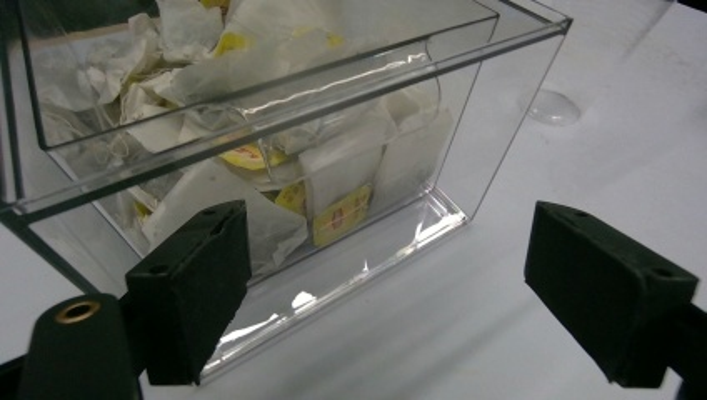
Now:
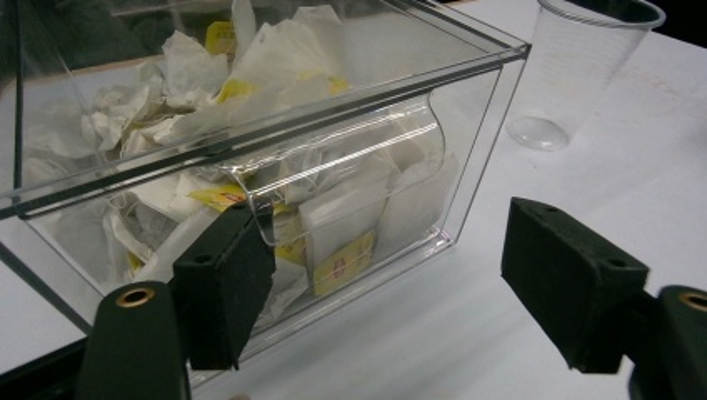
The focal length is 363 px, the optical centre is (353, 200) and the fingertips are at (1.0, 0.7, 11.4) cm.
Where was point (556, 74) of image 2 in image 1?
[571, 44]
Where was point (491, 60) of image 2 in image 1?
[531, 37]
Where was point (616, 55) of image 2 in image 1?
[637, 27]
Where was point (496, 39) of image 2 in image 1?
[533, 12]
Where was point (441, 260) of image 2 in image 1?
[456, 238]
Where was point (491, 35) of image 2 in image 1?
[526, 7]
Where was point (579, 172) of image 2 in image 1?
[590, 148]
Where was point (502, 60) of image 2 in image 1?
[543, 37]
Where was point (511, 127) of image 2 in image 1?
[522, 100]
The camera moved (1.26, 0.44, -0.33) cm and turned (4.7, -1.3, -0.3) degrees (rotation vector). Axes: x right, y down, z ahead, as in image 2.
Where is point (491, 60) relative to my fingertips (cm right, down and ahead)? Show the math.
Same point in image 1: (531, 37)
Lens distortion: small
Without the rotation = (531, 37) rotated by (-4.7, 1.3, 0.3) degrees = (536, 71)
Shift in x = 536 - 491 = 45 px
Pixels from centre = 536 - 353 = 183 px
Depth = (focal length * move right - pixels from centre * move ahead) / shift = (363 * 1.26 - 183 * (-0.33)) / 45 = (457.38 - (-60.39)) / 45 = 517.77 / 45 = 11.5 cm
Right of the camera = (x - centre x) * depth / focal length = (491 - 353) * 11.5 / 363 = 4.4 cm
Down from the camera = (y - centre y) * depth / focal length = (60 - 200) * 11.5 / 363 = -4.4 cm
From the fingertips = (right, down, depth) - fingertips = (4.4, -4.4, 11.5) - (1.0, 0.7, 11.4) = (3.4, -5.1, 0.1) cm
Between the fingers? no
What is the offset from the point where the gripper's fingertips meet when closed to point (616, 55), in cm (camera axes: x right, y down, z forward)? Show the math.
Same point in image 1: (637, 27)
Lens distortion: small
Without the rotation = (637, 27) rotated by (-4.7, 1.3, 0.3) degrees = (641, 61)
Shift in x = 641 - 616 = 25 px
Pixels from centre = 641 - 353 = 288 px
Depth = (focal length * move right - pixels from centre * move ahead) / shift = (363 * 1.26 - 288 * (-0.33)) / 25 = (457.38 - (-95.04)) / 25 = 552.42 / 25 = 22.1 cm
Right of the camera ~ 16.2 cm
Down from the camera ~ -8.9 cm
From the fingertips = (right, down, depth) - fingertips = (16.2, -8.9, 22.1) - (1.0, 0.7, 11.4) = (15.2, -9.6, 10.7) cm
Between the fingers? no
